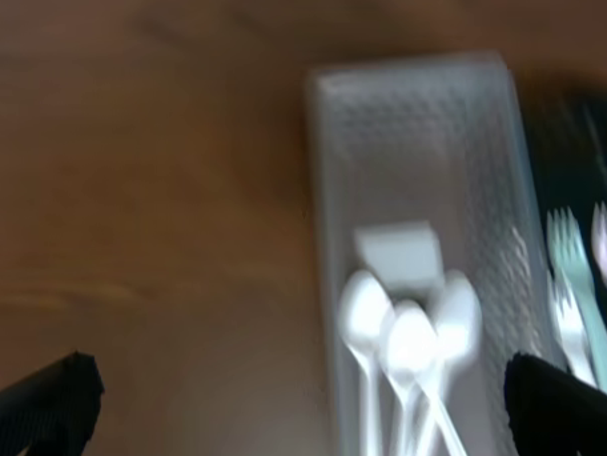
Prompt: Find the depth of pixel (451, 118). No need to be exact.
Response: 373 mm

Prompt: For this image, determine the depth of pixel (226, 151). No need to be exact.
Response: 380 mm

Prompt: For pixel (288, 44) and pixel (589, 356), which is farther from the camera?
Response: pixel (288, 44)

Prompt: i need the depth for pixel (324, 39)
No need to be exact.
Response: 400 mm

